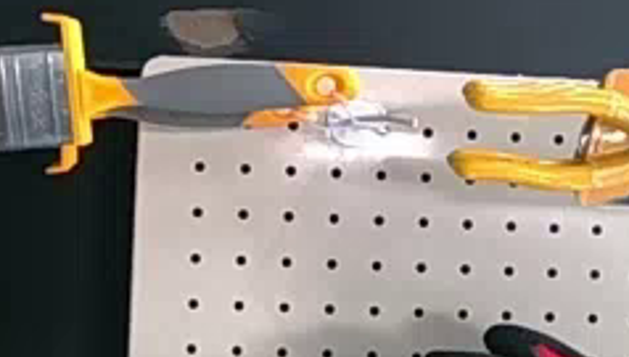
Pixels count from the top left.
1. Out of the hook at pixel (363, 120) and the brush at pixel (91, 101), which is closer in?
brush
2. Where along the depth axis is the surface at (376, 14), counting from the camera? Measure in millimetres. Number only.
417
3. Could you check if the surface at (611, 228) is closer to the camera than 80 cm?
yes
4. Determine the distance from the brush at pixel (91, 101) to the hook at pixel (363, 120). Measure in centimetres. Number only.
17.6
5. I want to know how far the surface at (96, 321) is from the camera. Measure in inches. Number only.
15.5
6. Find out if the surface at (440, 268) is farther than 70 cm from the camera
no
